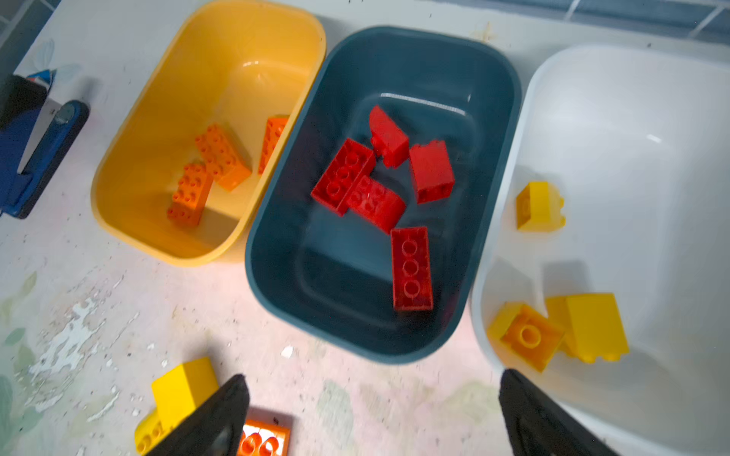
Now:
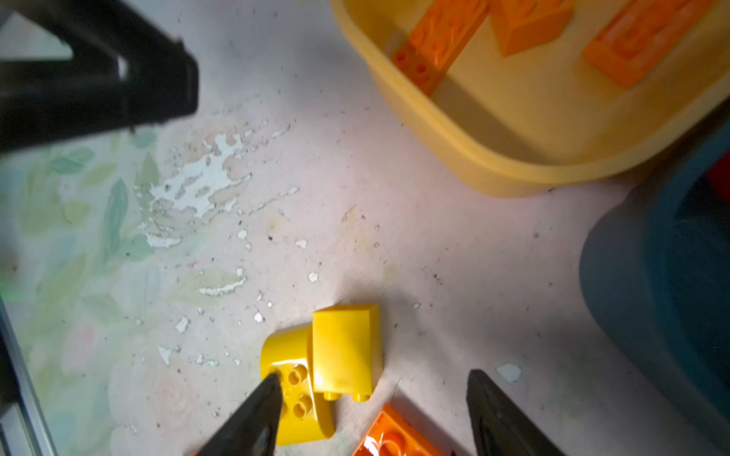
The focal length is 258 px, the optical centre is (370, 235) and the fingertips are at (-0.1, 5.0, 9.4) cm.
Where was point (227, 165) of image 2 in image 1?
[86, 322]
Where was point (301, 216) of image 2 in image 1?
[146, 329]
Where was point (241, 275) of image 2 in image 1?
[115, 391]
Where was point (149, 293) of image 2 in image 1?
[47, 448]
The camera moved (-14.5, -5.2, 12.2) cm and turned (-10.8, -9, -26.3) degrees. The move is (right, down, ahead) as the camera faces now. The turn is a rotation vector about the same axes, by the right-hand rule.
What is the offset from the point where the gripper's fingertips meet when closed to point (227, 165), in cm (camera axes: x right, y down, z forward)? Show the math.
Match in image 1: (86, 322)
Lens distortion: small
With the camera's turn undone = (86, 322) rotated by (10.8, 9, 26.3) degrees = (165, 158)
Parallax in x = 165 − 227 = -62 px
Pixels from centre = 165 − 370 = -205 px
Depth = (focal length × move right − pixels from centre × move ahead) ÷ parallax = (258 × (-14.5) − (-205) × 12.2) ÷ (-62) = (-3741 − (-2501)) ÷ (-62) = -1240 ÷ (-62) = 20.0 cm
Right of the camera ≈ -11.2 cm
Down from the camera ≈ -5.1 cm
From the fingertips = (right, down, depth) − fingertips = (-11.2, -5.1, 20.0) − (-0.1, 5.0, 9.4) = (-11.1, -10.1, 10.6) cm
Between the fingers? no
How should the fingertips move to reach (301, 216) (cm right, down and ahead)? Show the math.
Match in image 1: (146, 329)
Lens distortion: small
With the camera's turn undone = (146, 329) rotated by (10.8, 9, 26.3) degrees = (205, 186)
Parallax in x = 205 − 301 = -96 px
Pixels from centre = 205 − 370 = -165 px
Depth = (focal length × move right − pixels from centre × move ahead) ÷ parallax = (258 × (-14.5) − (-165) × 12.2) ÷ (-96) = (-3741 − (-2013)) ÷ (-96) = -1728 ÷ (-96) = 18.0 cm
Right of the camera = (x − centre x) × depth ÷ focal length = (301 − 370) × 18.0 ÷ 258 = -4.8 cm
Down from the camera = (y − centre y) × depth ÷ focal length = (216 − 235) × 18.0 ÷ 258 = -1.3 cm
From the fingertips = (right, down, depth) − fingertips = (-4.8, -1.3, 18.0) − (-0.1, 5.0, 9.4) = (-4.7, -6.3, 8.6) cm
Between the fingers? no
